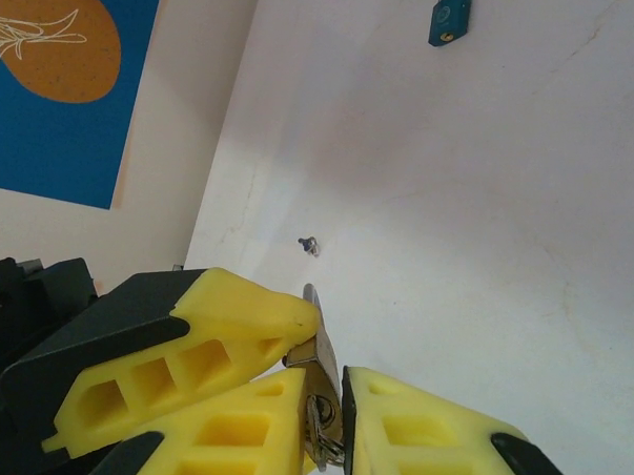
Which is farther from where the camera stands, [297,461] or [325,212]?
[325,212]

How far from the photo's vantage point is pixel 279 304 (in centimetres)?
11.4

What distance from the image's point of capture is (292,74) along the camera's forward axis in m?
0.461

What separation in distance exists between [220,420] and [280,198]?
1.199 feet

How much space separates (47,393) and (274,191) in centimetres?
36.4

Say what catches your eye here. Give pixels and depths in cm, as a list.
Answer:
- small silver key (321, 372): 10.1 cm

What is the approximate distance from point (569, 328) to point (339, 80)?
0.282m

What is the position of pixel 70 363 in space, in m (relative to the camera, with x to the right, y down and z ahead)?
(-0.053, 0.027, 0.089)

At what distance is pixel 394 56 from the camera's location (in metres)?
0.305

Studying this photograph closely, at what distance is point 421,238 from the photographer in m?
0.248

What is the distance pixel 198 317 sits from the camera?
9.7 centimetres

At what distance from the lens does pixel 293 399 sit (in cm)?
7.5

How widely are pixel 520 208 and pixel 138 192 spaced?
0.627 m

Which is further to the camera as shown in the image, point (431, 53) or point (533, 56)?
point (431, 53)

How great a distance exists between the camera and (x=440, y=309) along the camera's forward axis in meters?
0.225

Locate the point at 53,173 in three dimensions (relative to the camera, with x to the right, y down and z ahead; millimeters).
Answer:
(-399, -96, 623)

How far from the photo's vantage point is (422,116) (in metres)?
0.268

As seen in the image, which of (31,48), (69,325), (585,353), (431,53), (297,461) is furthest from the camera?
(31,48)
